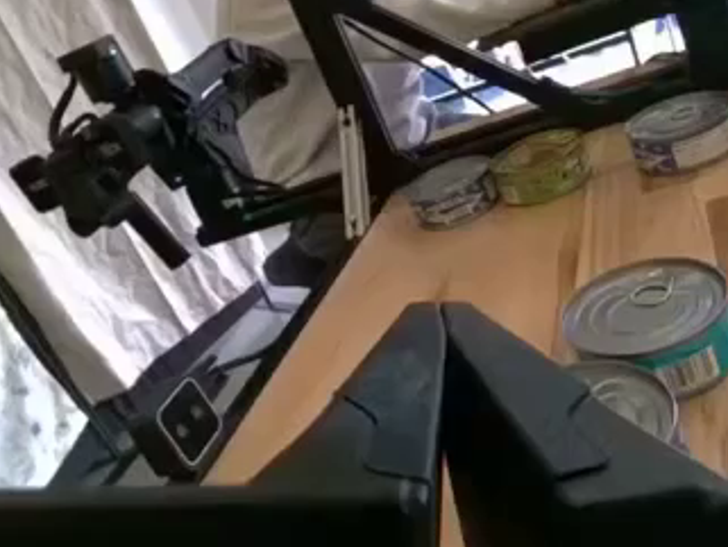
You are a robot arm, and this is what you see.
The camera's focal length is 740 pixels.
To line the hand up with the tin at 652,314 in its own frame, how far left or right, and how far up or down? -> It's 0.123 m right and 0.122 m down in the gripper's frame.
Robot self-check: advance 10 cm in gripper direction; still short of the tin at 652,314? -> Yes.
